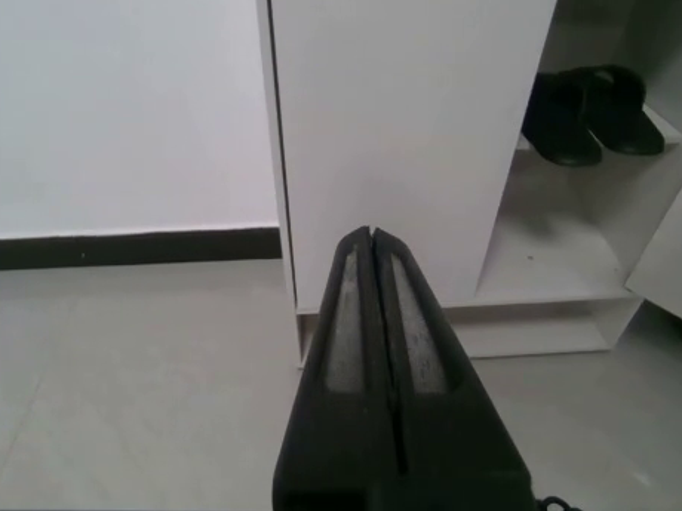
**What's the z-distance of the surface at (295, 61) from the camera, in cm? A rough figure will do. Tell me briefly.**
Around 37 centimeters.

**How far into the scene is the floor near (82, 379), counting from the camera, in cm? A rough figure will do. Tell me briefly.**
It's 62 centimeters away.

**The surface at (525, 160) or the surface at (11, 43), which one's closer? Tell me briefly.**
The surface at (11, 43) is closer.

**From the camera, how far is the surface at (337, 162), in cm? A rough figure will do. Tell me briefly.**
The surface at (337, 162) sits about 43 centimeters away.

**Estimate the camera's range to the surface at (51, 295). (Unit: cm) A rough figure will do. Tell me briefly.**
71 centimeters, roughly.

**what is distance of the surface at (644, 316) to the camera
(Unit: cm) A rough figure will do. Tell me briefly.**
Somewhere near 72 centimeters.

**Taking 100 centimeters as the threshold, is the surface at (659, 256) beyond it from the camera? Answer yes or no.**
No.

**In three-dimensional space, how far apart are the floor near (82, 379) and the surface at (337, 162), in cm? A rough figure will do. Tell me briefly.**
Roughly 46 centimeters in a straight line.

